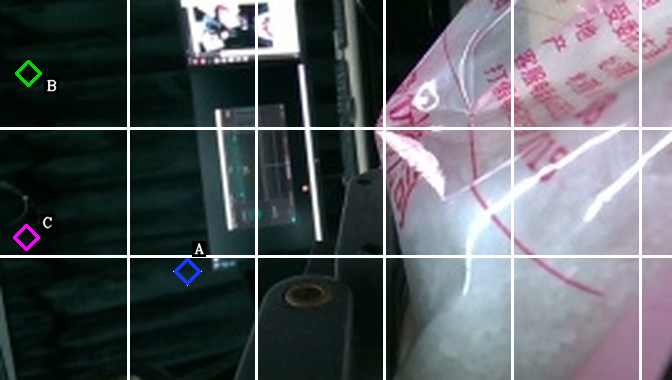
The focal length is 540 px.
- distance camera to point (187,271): 2.2 metres
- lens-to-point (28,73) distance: 2.2 metres
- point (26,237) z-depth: 2.3 metres
